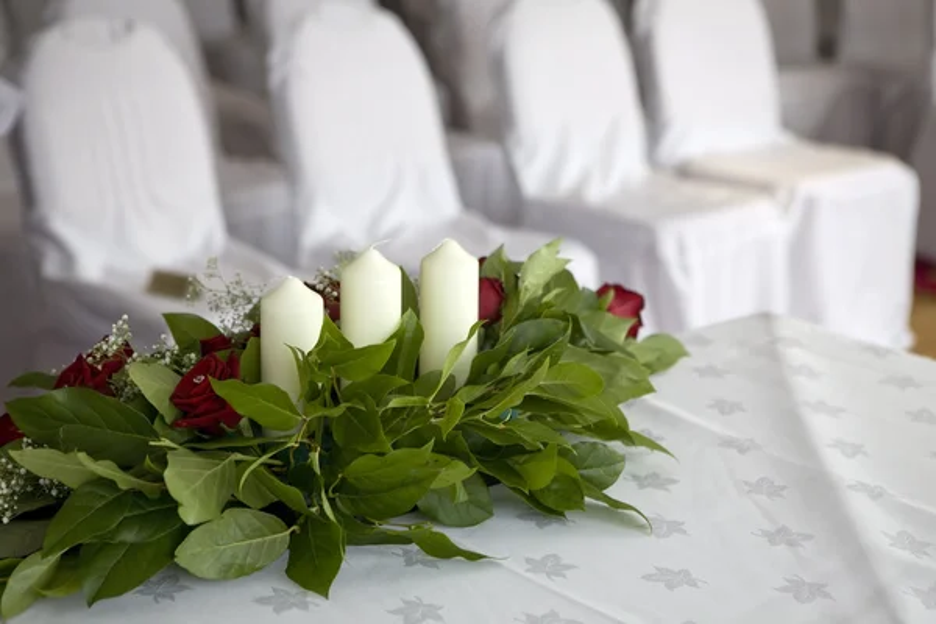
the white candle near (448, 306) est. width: 5 cm.
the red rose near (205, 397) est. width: 6 cm.
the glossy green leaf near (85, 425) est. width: 5 cm.
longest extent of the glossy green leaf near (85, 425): 13 cm.
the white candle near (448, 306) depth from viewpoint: 175 cm.
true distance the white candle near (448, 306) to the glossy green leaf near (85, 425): 34 cm.
